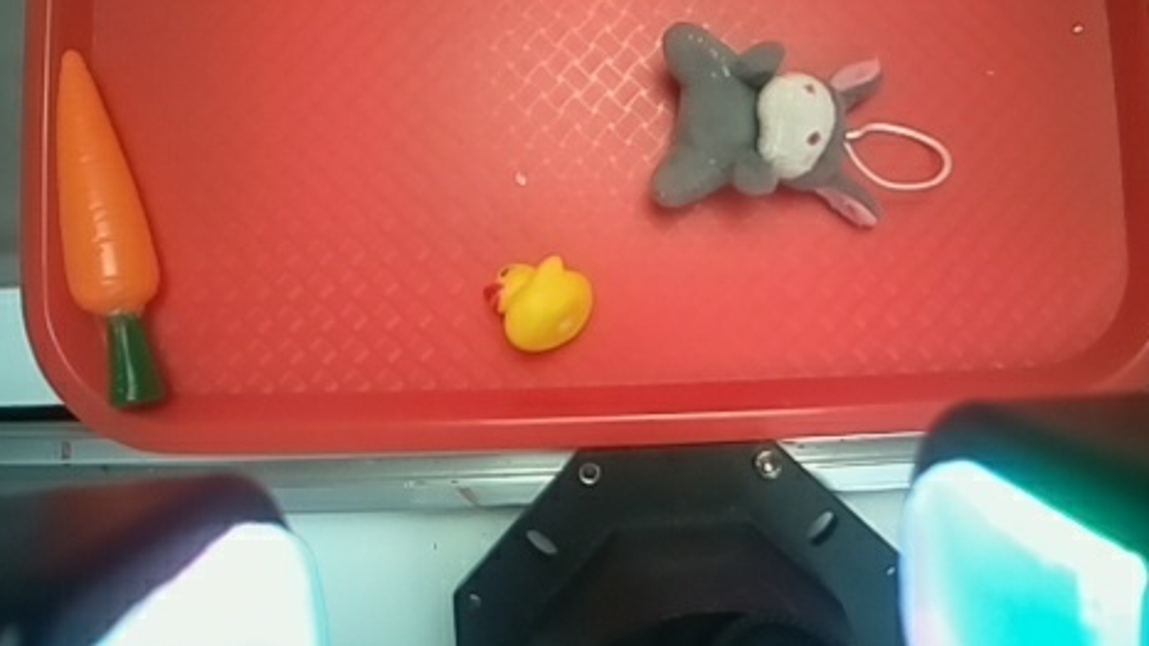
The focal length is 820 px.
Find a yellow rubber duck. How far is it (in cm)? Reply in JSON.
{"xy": [541, 302], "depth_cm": 26.3}
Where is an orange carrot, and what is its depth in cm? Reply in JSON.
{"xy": [107, 218], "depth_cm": 26.8}
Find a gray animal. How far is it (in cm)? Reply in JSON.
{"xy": [763, 117], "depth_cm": 25.7}
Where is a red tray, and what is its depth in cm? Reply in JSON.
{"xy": [316, 3], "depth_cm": 29.2}
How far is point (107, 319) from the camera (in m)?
0.27
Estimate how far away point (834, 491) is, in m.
0.28
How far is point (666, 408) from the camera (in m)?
0.27
